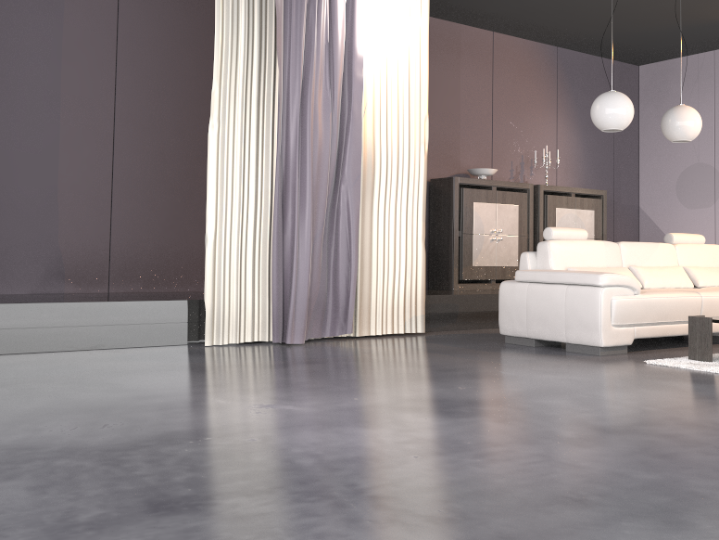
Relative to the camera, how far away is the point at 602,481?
93.1 inches

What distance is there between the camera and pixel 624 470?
2480 millimetres

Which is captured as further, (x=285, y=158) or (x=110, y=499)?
(x=285, y=158)

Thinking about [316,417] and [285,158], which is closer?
[316,417]

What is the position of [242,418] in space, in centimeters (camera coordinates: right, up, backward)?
(-44, -56, -315)

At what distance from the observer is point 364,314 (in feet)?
20.4

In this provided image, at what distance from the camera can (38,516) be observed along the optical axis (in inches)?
78.0

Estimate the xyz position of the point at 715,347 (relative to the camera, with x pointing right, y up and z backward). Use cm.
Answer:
(257, -56, -597)

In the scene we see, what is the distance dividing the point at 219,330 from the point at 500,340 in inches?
83.8

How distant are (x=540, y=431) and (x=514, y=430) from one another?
0.09 m

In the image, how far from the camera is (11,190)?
5.84 m

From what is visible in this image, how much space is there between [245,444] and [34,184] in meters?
3.95

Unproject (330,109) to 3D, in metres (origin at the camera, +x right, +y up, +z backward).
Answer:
(-0.21, 1.14, -5.81)

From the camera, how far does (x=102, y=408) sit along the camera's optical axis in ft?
10.8

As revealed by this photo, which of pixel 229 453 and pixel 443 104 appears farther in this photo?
pixel 443 104

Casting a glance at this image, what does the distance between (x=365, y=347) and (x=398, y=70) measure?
2237mm

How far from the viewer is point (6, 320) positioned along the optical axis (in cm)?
491

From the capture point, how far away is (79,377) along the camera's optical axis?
4.10m

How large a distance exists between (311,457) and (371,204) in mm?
3816

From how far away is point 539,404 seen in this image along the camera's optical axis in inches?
140

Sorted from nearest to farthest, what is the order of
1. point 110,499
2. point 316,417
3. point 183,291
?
point 110,499
point 316,417
point 183,291

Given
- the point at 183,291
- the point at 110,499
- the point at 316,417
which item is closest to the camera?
the point at 110,499

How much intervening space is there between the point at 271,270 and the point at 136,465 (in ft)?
10.6
